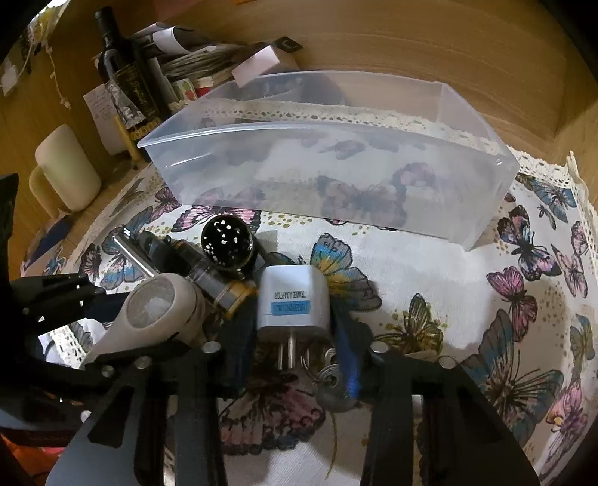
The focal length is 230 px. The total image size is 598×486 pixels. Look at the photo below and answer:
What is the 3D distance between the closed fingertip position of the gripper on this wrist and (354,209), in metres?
0.074

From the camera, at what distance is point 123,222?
196mm

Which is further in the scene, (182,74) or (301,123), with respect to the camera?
(182,74)

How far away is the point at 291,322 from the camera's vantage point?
0.087m

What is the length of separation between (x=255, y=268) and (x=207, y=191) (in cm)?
7.7

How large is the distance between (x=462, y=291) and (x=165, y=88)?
0.407 m

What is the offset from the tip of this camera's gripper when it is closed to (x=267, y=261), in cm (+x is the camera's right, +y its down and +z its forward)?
(-1.7, -2.8, 1.6)

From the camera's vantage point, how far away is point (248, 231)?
5.44 inches

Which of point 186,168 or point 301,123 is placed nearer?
point 301,123

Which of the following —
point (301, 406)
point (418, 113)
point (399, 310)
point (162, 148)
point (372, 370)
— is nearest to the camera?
point (372, 370)

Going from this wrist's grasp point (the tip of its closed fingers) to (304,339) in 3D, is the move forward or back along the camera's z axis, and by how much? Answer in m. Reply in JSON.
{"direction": "back", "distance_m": 0.028}

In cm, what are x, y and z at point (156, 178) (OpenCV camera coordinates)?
(-17.1, -8.6, 24.3)

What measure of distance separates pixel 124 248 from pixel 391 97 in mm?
304

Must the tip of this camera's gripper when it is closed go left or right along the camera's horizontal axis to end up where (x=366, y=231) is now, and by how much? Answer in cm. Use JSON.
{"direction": "right", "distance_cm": 4.8}

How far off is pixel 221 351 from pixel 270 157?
105mm

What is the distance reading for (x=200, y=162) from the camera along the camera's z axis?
0.143 meters

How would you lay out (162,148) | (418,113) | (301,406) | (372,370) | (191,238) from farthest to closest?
(418,113)
(191,238)
(162,148)
(301,406)
(372,370)

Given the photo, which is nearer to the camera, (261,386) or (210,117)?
(261,386)

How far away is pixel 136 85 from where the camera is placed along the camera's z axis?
0.639ft

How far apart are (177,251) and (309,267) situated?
0.092m

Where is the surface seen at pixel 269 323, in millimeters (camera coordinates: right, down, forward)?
(-9, 30, 88)

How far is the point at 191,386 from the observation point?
0.184 feet

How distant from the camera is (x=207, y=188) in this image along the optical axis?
167mm

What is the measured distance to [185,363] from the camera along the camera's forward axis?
65mm

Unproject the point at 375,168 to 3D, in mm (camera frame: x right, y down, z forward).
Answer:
(43, -42, 112)

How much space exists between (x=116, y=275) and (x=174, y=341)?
0.118 meters

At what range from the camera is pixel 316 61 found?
0.260 meters
